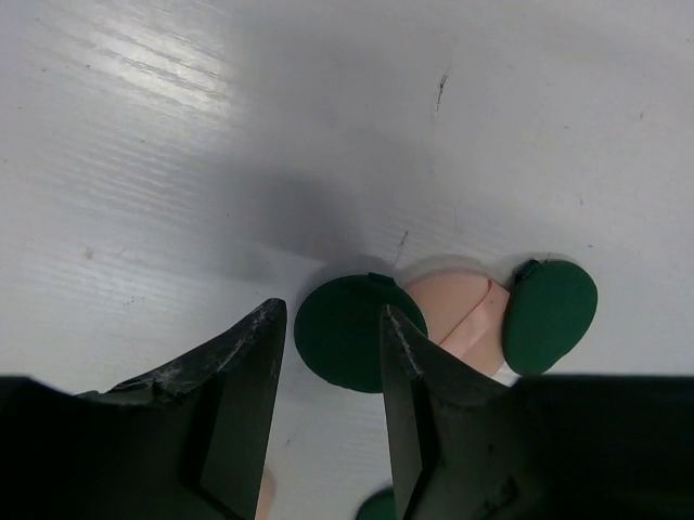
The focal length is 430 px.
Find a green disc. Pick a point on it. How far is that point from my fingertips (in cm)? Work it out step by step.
Where the fingertips would meet: pixel (329, 311), depth ≈ 14.9 cm
Green disc: pixel (338, 319), depth ≈ 16.3 cm
Ahead = object depth - fingertip depth = 16.3 - 14.9 = 1.4 cm
Right of the fingertips ≈ 0.3 cm
Down from the fingertips ≈ 0.4 cm
Straight-line distance = √(ahead² + right² + down²) = √(1.4² + 0.3² + 0.4²) = 1.5 cm
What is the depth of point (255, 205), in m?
0.149
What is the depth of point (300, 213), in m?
0.153
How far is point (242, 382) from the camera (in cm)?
9.4
